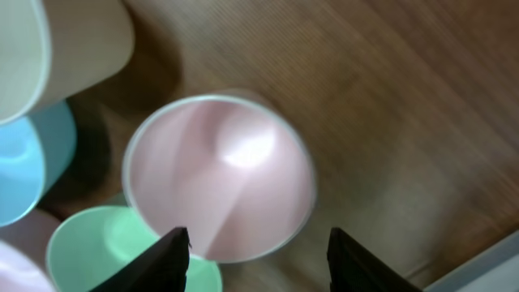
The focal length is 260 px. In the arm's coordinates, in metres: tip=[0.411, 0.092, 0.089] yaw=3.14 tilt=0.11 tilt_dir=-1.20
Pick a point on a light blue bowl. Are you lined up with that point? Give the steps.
Light blue bowl: pixel (38, 136)
Where the gripper would land: (264, 147)
Offset right in the picture ≈ -0.123 m
Offset up in the picture ≈ 0.019 m
Picture right, in the arm's axes = (cos(yaw), sin(yaw)) = (cos(3.14), sin(3.14)) = (-1.000, 0.002)
Picture up, in the arm's axes = (-sin(yaw), cos(yaw)) = (-0.002, -1.000)
Move = offset right * picture right + offset up * picture up = -0.123 * (-1.000, 0.002) + 0.019 * (-0.002, -1.000) = (0.123, -0.019) m
Target = tip + move = (0.411, 0.092) + (0.123, -0.019) = (0.534, 0.073) m
Length of the move = sqrt(0.123^2 + (-0.019)^2) = 0.124 m
Lined up (within 0.02 m)? 0.124 >= 0.02, so no
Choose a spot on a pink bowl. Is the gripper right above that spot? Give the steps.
Pink bowl: pixel (219, 178)
Where the gripper would land: (264, 147)
Offset right in the picture ≈ -0.029 m
Offset up in the picture ≈ -0.015 m
Picture right, in the arm's axes = (cos(yaw), sin(yaw)) = (cos(3.14), sin(3.14)) = (-1.000, 0.002)
Picture up, in the arm's axes = (-sin(yaw), cos(yaw)) = (-0.002, -1.000)
Move = offset right * picture right + offset up * picture up = -0.029 * (-1.000, 0.002) + (-0.015) * (-0.002, -1.000) = (0.029, 0.015) m
Target = tip + move = (0.411, 0.092) + (0.029, 0.015) = (0.440, 0.107) m
Length of the move = sqrt(0.029^2 + 0.015^2) = 0.033 m
Lined up (within 0.02 m)? 0.033 >= 0.02, so no
